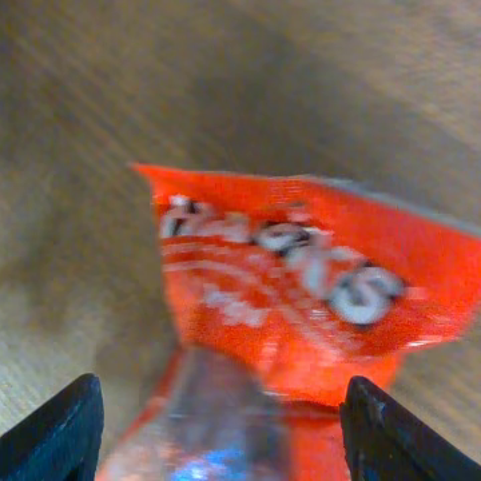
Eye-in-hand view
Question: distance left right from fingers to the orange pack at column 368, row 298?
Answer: right: 0.046 meters

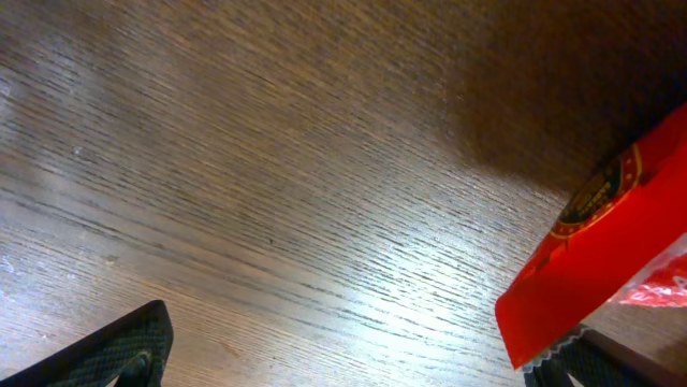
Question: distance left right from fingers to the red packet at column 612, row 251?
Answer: right: 0.056 meters

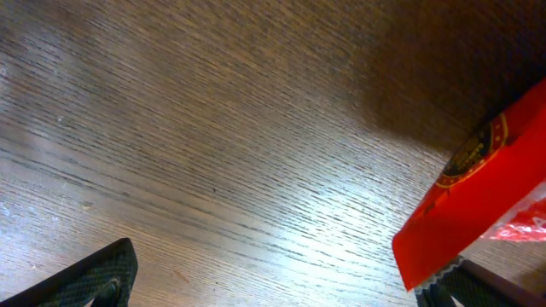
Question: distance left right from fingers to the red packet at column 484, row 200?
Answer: right: 0.057 meters

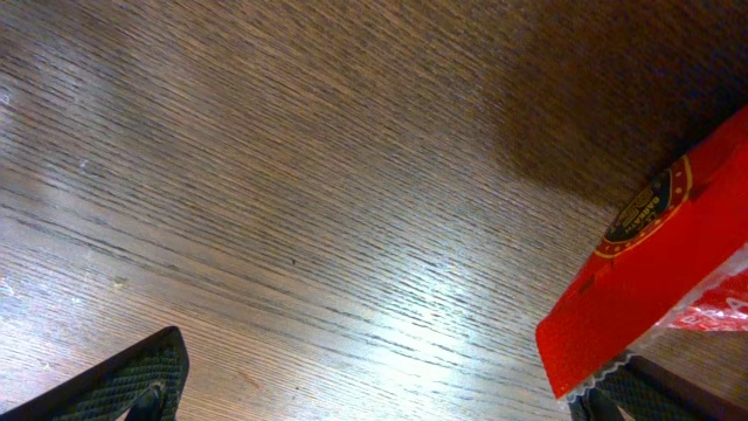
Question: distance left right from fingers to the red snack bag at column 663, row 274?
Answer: right: 0.055 meters

